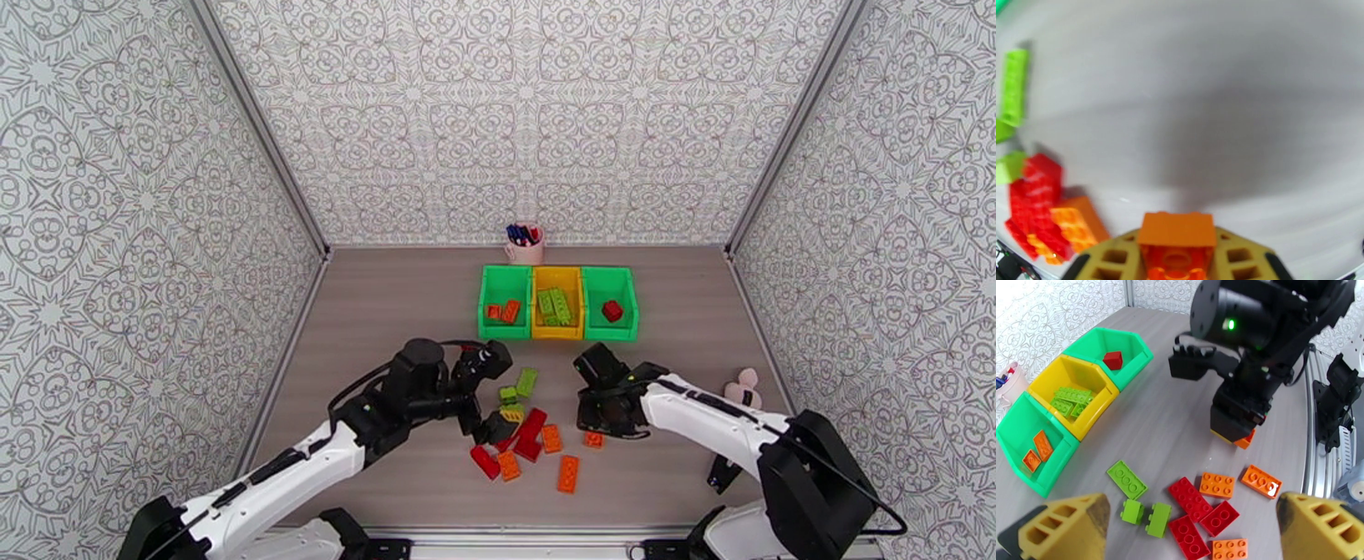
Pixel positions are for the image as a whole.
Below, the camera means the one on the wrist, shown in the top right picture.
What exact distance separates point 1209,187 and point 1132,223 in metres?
0.06

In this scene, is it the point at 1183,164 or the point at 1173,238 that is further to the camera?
the point at 1183,164

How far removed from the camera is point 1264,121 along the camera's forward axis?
96 mm

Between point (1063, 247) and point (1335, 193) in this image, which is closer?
point (1335, 193)

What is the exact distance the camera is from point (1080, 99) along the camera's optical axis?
10.9cm

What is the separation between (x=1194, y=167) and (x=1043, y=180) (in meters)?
0.11

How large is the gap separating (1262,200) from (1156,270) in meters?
0.08

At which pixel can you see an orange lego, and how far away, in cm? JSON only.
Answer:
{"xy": [1177, 228], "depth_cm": 7.0}

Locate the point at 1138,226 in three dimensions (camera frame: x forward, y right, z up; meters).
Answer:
(0.130, -0.030, -0.062)

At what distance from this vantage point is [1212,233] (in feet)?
0.23

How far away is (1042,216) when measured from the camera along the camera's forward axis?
122 millimetres

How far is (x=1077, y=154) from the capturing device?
0.12m

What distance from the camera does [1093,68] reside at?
10.2 centimetres

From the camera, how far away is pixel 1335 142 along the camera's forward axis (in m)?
0.09

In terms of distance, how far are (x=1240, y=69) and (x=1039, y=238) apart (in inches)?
8.76

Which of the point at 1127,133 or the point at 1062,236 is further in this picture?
the point at 1062,236

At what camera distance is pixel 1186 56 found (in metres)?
0.09

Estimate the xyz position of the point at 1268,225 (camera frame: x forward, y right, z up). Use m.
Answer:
(0.113, 0.063, -0.059)
